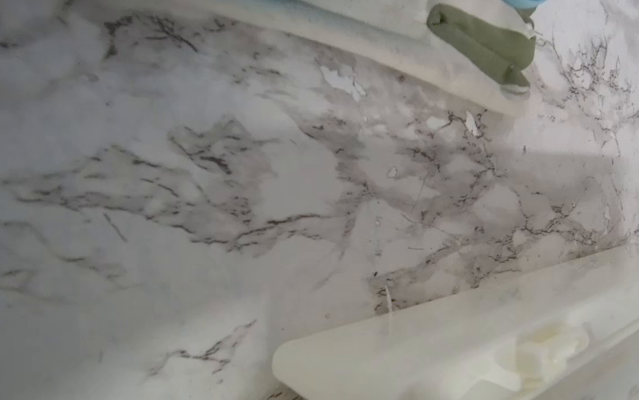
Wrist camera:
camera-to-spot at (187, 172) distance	137 millimetres.
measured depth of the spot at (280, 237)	148 millimetres.
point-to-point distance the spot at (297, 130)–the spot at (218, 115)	29 millimetres.
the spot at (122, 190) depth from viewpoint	128 millimetres.
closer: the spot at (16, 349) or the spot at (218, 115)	The spot at (16, 349).
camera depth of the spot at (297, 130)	157 millimetres.
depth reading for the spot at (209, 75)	144 millimetres.
